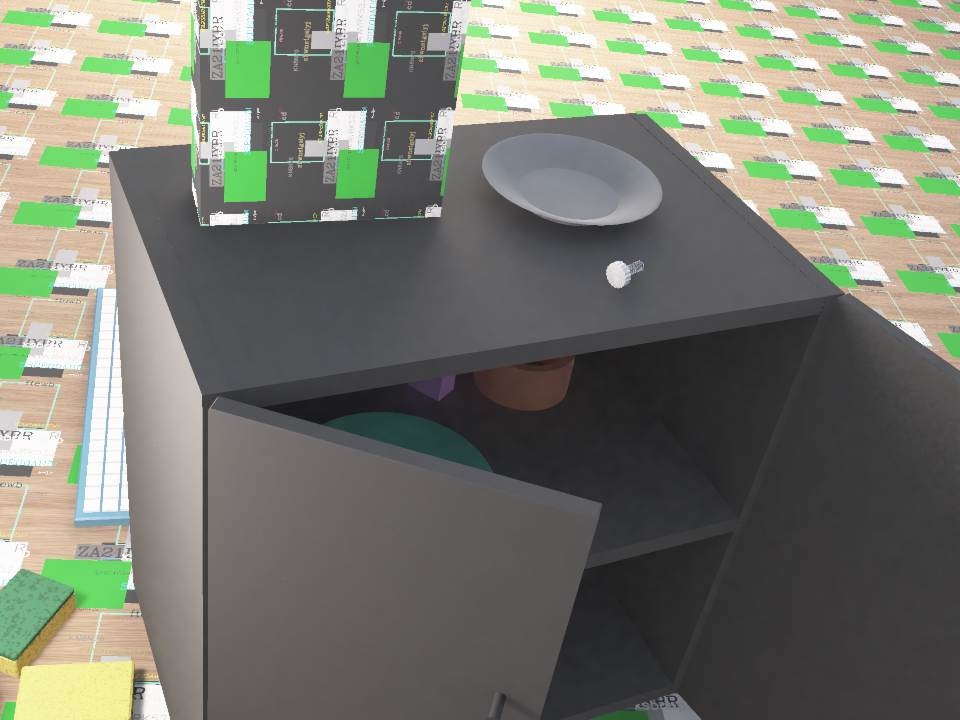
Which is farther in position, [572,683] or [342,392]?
[572,683]

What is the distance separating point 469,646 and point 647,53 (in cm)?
203.7

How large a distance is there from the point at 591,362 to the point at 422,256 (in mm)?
378

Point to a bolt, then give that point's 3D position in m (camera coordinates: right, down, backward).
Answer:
[622,273], at (0.103, -0.063, -0.831)

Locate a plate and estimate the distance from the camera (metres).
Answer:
(572, 179), 0.957 metres

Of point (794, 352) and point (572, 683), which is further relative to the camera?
point (572, 683)

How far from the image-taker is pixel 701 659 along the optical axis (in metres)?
1.131

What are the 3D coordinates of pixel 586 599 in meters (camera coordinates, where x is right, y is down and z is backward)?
(0.115, 0.258, -1.241)

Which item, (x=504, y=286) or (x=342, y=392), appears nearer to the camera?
(x=342, y=392)

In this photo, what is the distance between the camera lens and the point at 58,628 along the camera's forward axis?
3.706 feet

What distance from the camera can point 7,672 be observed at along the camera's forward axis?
3.549 ft

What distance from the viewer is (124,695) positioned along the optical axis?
1058 millimetres

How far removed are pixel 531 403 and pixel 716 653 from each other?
0.989 ft

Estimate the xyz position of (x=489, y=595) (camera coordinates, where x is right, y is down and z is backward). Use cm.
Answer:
(0.6, 14.5, -70.8)

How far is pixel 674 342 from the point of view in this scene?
1073 millimetres

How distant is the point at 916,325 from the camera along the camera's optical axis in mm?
1811

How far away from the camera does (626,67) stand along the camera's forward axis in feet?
8.089

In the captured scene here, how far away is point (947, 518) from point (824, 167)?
4.881 ft

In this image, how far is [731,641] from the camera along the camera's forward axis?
1.086m
